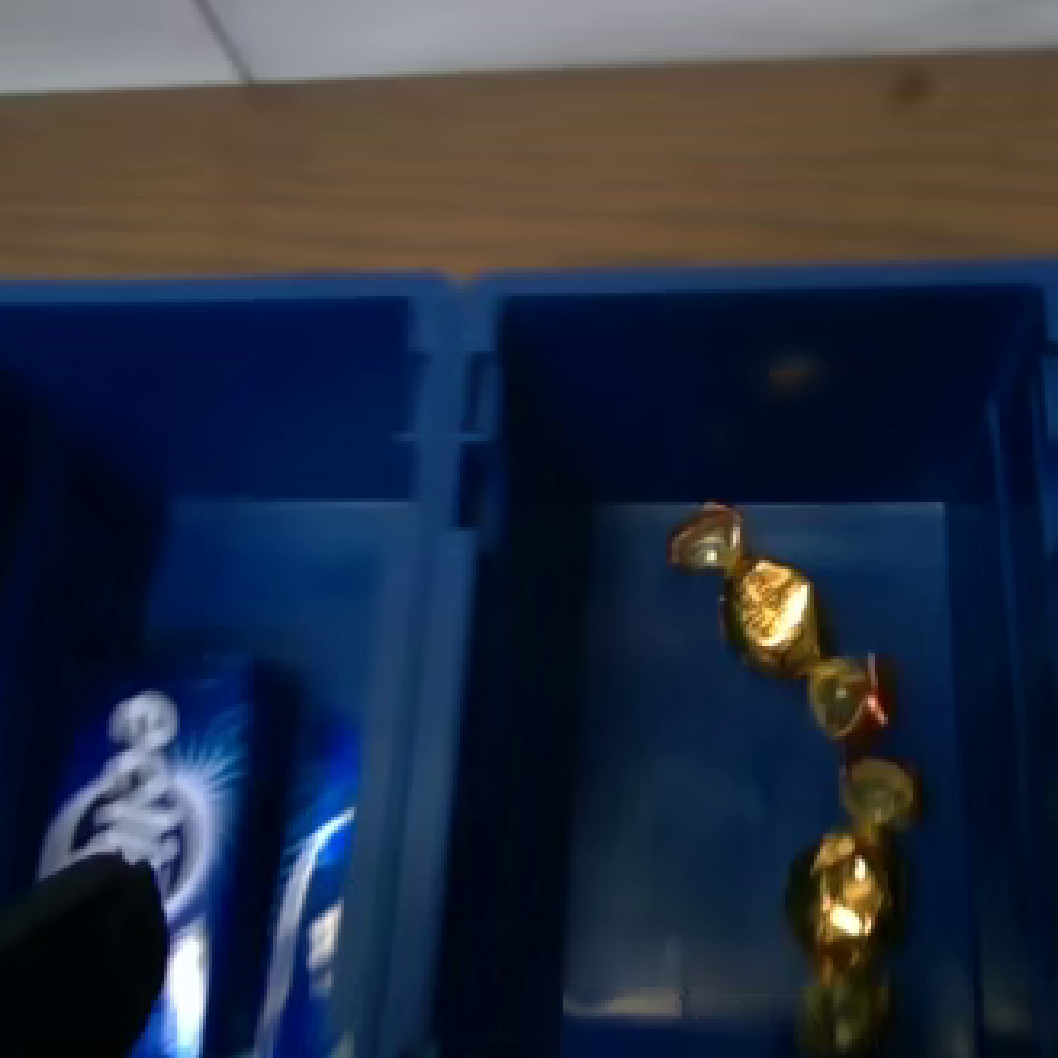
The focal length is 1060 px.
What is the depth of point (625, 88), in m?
0.291
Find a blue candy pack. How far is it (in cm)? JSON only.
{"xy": [162, 757], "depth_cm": 20.8}
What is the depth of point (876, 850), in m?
0.203
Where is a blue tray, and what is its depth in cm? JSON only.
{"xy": [355, 477], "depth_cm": 23.6}
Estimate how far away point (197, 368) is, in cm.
19.8
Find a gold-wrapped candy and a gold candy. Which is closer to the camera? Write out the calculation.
Gold-wrapped candy: pixel (770, 596), depth ≈ 22.2 cm
Gold candy: pixel (840, 879), depth ≈ 20.1 cm
Compare the depths: 20.1 < 22.2
Answer: gold candy
